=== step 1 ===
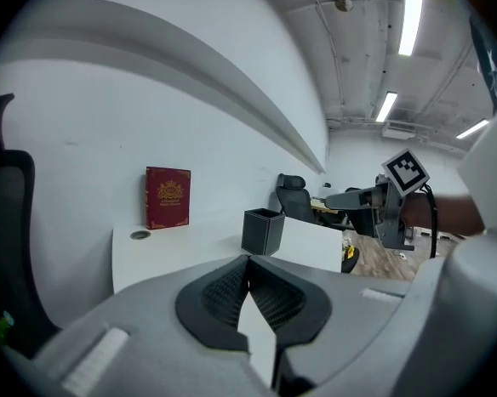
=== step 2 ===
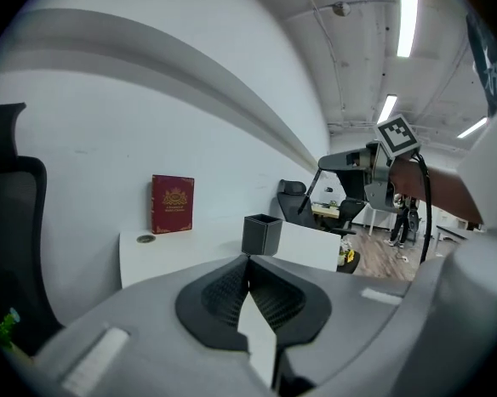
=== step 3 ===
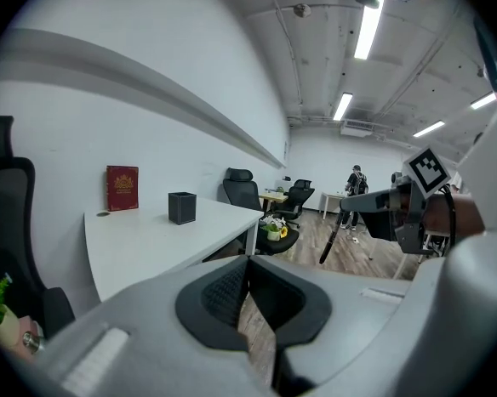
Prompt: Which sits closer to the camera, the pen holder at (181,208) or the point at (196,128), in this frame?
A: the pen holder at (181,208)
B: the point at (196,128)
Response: A

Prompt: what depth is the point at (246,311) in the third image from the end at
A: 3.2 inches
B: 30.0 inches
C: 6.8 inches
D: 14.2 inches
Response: C

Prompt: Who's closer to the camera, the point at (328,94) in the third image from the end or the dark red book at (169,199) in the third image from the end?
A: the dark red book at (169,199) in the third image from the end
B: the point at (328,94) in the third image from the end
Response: A

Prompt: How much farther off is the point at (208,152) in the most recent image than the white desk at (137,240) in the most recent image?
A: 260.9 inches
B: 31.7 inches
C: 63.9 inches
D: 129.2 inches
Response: B

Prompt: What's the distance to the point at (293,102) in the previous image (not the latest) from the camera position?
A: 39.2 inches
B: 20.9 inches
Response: A

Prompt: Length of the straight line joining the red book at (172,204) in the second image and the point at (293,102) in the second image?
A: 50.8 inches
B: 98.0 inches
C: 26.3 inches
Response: A

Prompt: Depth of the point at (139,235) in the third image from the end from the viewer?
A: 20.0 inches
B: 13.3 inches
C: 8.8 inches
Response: B

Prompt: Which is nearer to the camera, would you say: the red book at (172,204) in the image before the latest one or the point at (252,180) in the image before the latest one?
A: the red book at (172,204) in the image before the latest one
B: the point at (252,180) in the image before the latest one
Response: A

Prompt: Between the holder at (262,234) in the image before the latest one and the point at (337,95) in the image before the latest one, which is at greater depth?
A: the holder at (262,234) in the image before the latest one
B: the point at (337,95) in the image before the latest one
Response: B

